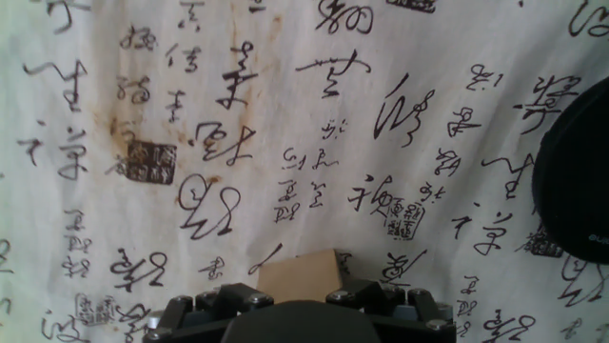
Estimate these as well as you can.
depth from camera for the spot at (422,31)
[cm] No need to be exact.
25 cm
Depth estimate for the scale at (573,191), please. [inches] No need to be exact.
11 in
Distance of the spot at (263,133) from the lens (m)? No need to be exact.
0.28 m
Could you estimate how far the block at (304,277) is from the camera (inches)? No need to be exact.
12 in
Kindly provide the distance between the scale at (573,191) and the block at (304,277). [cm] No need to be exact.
19 cm
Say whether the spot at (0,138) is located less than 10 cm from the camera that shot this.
No
